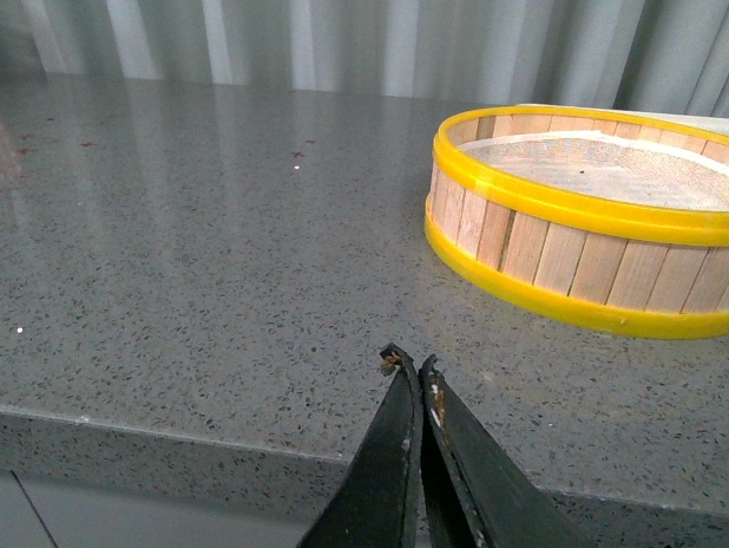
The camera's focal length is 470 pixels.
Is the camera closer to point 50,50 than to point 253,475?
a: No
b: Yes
a
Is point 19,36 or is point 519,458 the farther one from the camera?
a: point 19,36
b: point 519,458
a
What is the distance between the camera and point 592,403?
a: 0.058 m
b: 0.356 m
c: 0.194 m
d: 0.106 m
c
